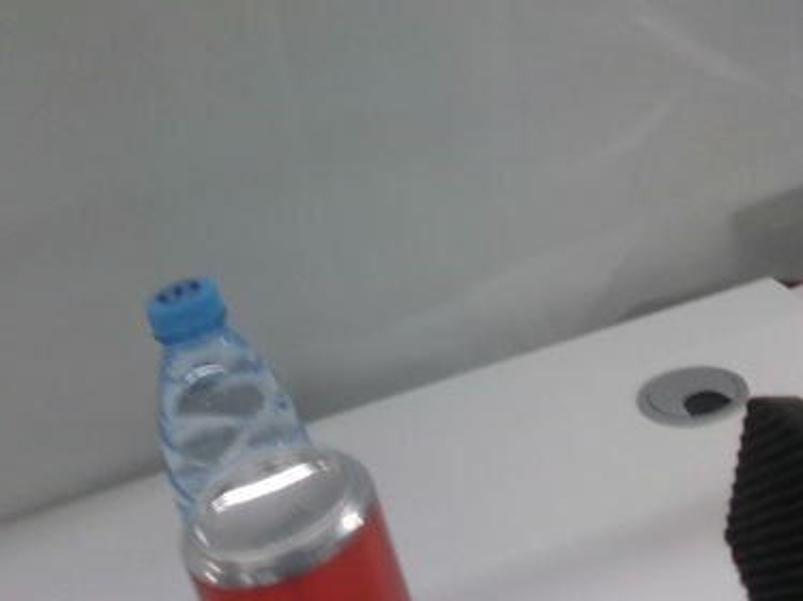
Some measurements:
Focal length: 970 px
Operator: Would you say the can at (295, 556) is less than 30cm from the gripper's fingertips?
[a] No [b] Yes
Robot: b
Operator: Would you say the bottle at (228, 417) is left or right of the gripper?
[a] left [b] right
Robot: a
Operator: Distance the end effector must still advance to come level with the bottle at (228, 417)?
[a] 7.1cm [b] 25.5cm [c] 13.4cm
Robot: b
